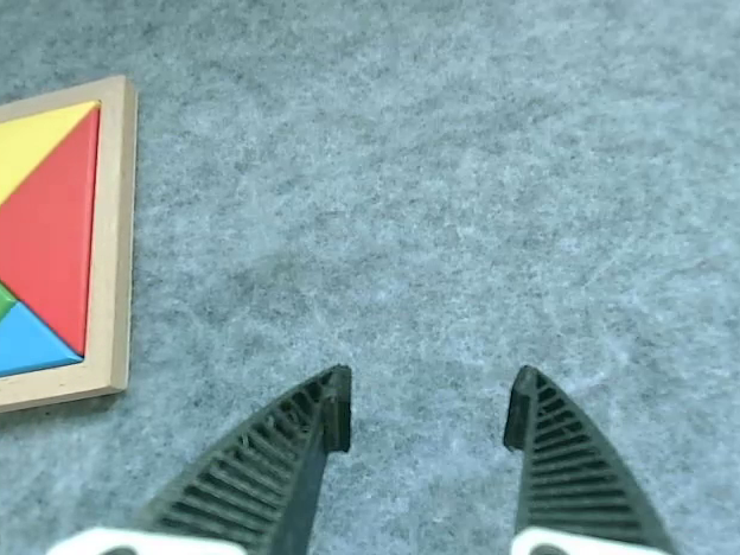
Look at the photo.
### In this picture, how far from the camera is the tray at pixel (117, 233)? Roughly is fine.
18 centimeters, roughly.

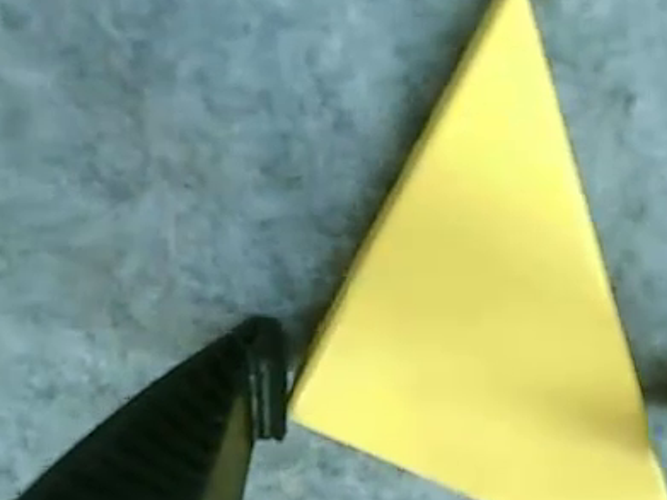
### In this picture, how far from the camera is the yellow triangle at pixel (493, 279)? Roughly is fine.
10 centimeters, roughly.

